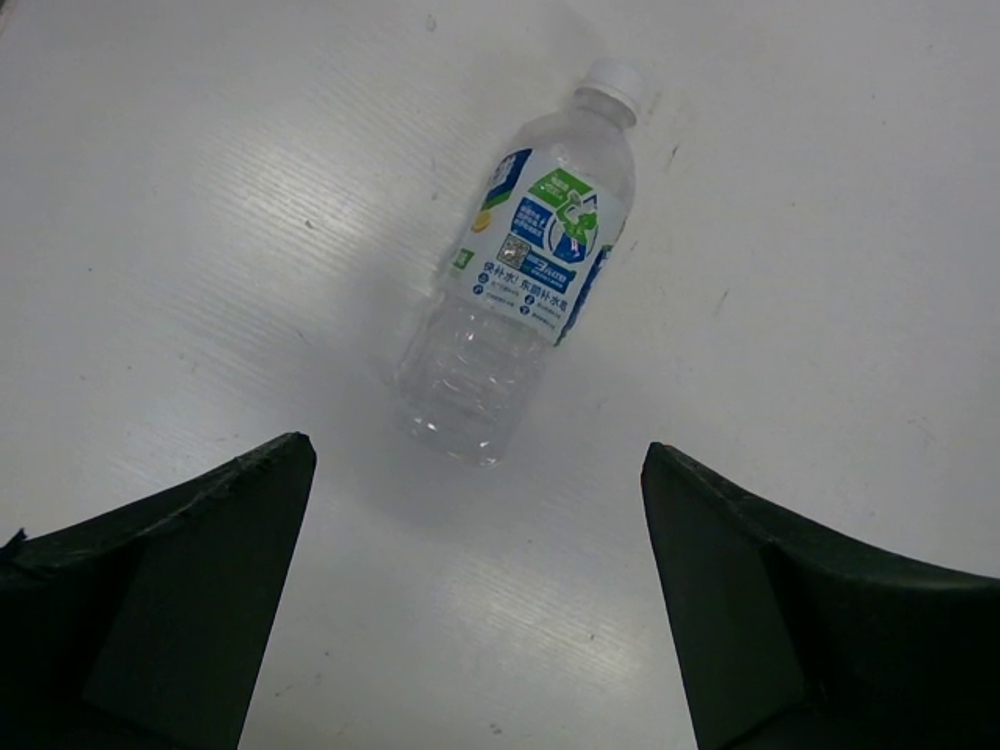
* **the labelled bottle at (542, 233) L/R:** right
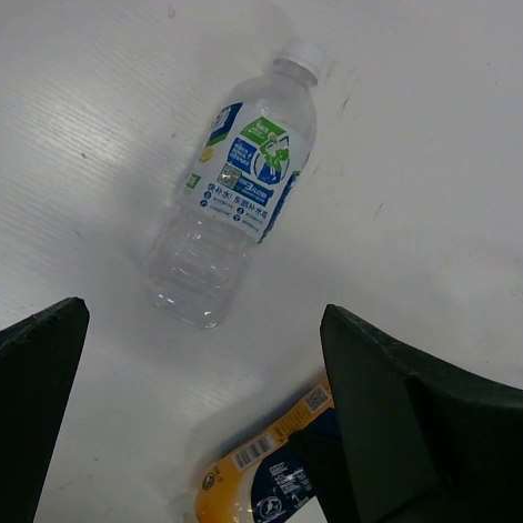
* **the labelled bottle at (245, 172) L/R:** right
